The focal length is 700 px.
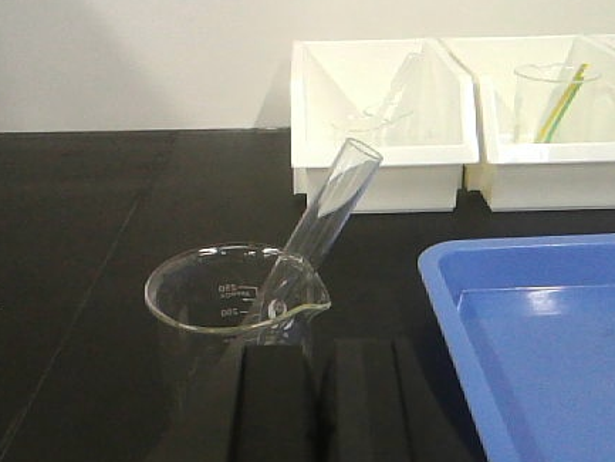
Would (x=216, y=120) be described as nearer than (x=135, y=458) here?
No

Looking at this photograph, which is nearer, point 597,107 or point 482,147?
point 482,147

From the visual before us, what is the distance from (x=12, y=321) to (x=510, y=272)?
1.097ft

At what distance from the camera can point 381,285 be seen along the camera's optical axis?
49.3cm

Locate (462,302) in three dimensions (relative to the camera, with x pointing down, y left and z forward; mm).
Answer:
(47, -103, 464)

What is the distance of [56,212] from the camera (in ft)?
2.055

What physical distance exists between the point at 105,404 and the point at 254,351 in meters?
0.309

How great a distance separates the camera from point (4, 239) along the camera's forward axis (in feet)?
1.901

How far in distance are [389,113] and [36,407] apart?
0.493 m

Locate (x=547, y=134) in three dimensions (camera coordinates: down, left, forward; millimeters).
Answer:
(-90, -223, 644)

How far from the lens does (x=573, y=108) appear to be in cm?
62.4

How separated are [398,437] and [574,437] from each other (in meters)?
0.297

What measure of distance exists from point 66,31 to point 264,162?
289mm

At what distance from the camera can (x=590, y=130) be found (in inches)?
24.72

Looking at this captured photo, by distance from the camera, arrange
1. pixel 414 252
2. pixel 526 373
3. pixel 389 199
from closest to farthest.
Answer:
pixel 526 373, pixel 414 252, pixel 389 199

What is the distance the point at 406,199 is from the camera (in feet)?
1.948

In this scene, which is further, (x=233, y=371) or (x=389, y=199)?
(x=389, y=199)

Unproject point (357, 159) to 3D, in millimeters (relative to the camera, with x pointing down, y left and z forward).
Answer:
(-29, -20, 286)

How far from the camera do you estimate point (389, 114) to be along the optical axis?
75.6 centimetres

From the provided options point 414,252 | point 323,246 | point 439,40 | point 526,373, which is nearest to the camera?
point 323,246

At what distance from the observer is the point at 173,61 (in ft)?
2.662

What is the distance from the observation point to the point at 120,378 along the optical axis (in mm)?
408

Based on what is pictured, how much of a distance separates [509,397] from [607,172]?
27.9 cm
